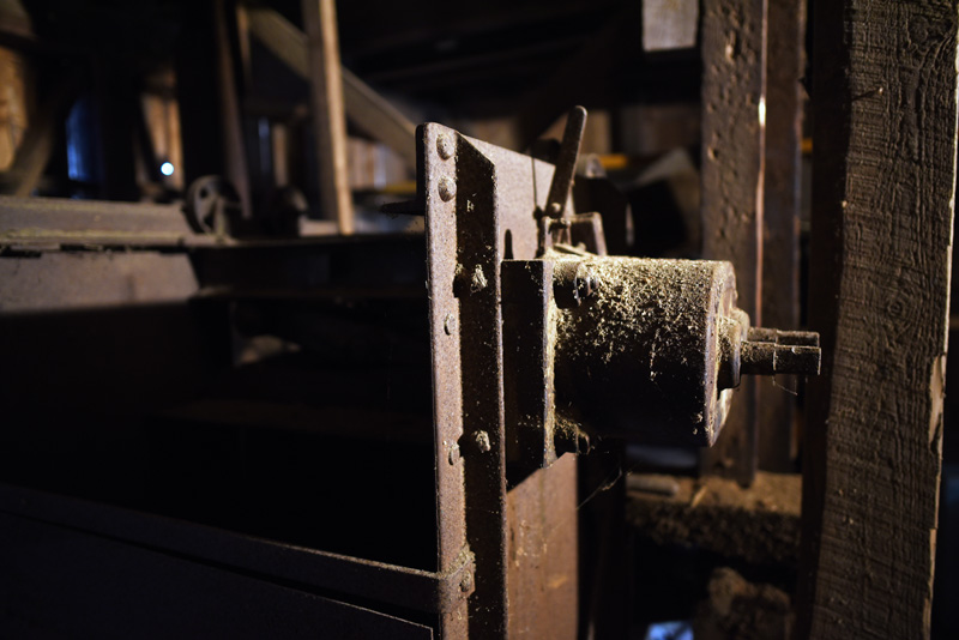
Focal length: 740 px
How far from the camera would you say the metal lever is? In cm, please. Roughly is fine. 59 cm.
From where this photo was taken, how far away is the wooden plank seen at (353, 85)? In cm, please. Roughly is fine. 150 cm.
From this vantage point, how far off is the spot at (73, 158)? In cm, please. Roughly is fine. 189 cm.
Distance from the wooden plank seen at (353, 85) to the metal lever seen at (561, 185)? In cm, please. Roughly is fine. 104 cm.
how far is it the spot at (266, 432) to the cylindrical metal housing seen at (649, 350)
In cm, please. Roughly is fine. 47 cm.
